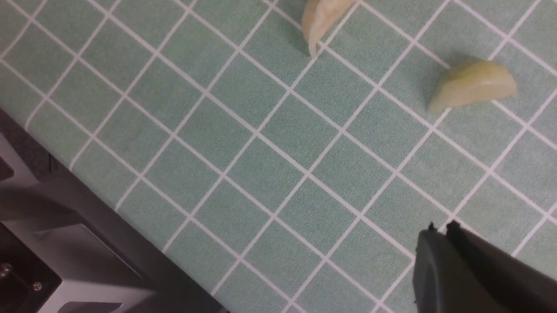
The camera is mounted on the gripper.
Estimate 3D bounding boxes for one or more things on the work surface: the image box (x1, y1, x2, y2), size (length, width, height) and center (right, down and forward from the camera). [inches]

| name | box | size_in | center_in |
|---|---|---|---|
| yellow apple slice | [428, 60, 517, 113] | [2.0, 1.0, 1.0] | [4.9, -1.9, 10.2] |

